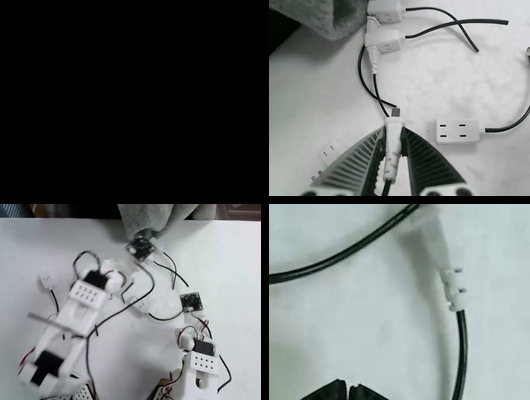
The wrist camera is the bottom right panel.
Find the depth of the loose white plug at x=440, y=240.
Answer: Depth: 0.146 m.
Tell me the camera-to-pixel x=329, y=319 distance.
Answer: That's 0.150 m.
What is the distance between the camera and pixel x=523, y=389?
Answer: It's about 0.167 m away.
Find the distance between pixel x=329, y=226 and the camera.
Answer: Around 0.154 m.
